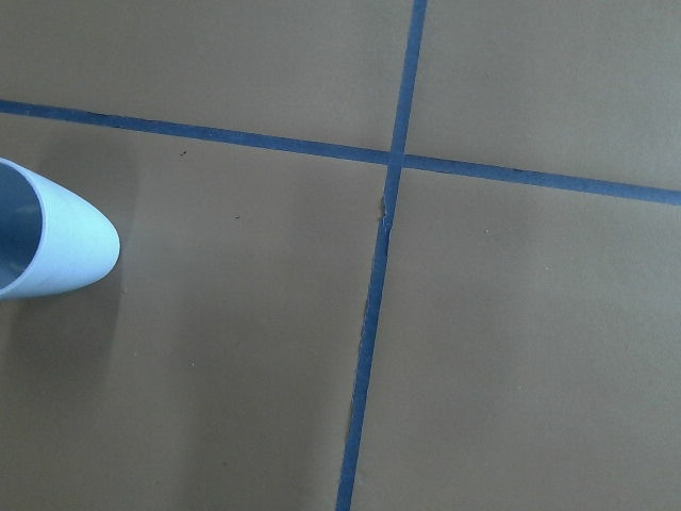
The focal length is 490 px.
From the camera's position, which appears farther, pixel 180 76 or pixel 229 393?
pixel 180 76

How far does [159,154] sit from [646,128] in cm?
36.3

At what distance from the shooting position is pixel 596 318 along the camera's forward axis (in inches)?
13.76

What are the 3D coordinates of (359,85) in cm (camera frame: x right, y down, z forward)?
(1.3, -12.7, 37.2)

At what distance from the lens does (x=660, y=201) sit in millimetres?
355

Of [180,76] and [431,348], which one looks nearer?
[431,348]

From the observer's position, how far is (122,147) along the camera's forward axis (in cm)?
37.5

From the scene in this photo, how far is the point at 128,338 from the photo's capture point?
1.186 feet

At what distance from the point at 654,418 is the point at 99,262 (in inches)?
15.74

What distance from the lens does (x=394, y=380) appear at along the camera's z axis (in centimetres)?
35.1

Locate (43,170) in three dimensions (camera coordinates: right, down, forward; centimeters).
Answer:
(-22.9, -6.4, 37.6)

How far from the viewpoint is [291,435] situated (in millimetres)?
350

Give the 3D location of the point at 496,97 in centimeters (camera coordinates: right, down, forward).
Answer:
(11.5, -11.7, 36.7)

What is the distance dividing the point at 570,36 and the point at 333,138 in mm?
194

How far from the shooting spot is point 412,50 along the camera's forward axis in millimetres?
373

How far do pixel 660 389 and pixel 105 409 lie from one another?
0.395 m

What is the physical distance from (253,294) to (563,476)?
0.252 metres

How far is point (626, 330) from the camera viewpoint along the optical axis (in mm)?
348

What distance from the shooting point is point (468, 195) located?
36.1cm

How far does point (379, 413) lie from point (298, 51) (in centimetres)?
27.6

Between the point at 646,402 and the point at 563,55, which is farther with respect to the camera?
the point at 563,55
